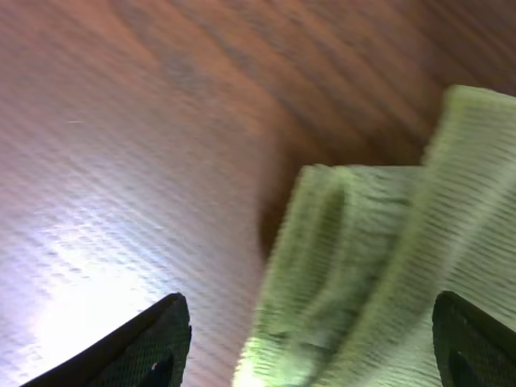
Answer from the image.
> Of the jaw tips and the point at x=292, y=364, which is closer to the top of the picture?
The jaw tips are closer to the top edge than the point at x=292, y=364.
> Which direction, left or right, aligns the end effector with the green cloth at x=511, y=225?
Going by the photo, right.
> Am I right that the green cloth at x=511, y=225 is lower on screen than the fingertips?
No.
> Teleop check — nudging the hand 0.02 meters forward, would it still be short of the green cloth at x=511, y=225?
yes
